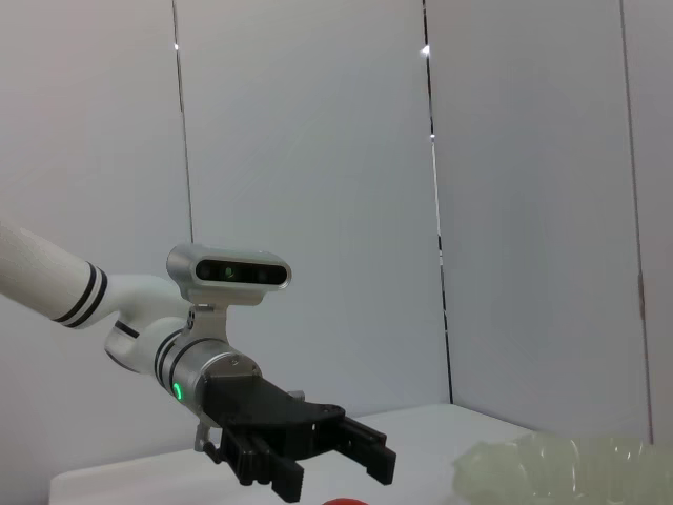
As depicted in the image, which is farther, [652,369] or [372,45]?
[372,45]

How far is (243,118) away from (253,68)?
0.245 feet

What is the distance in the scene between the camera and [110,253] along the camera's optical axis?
2.837 feet

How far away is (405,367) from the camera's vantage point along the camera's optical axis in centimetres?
101.9

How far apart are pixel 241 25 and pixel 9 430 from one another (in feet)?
2.070

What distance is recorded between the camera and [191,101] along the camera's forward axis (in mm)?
904

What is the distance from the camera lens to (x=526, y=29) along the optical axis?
0.814 m

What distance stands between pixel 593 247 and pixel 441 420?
359mm

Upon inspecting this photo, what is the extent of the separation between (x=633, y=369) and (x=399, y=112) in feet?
1.730

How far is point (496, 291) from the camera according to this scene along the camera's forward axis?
910 millimetres

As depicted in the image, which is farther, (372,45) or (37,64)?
(372,45)

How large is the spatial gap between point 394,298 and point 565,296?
299 mm

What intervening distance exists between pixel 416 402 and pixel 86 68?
690mm

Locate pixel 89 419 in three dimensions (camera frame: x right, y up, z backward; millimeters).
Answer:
(-337, -220, -854)

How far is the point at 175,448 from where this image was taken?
0.894 meters

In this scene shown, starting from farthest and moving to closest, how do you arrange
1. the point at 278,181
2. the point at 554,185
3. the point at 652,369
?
the point at 278,181 > the point at 554,185 > the point at 652,369

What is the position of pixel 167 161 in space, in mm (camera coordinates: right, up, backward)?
(-245, 129, -891)

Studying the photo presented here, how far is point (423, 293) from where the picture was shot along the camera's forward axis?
103.0 cm

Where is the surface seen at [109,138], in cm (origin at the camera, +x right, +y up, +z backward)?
(-31.5, 15.6, -86.5)

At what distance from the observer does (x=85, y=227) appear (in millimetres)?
853

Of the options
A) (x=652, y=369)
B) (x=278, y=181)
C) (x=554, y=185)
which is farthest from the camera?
(x=278, y=181)

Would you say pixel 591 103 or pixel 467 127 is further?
pixel 467 127

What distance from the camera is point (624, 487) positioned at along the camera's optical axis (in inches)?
23.21
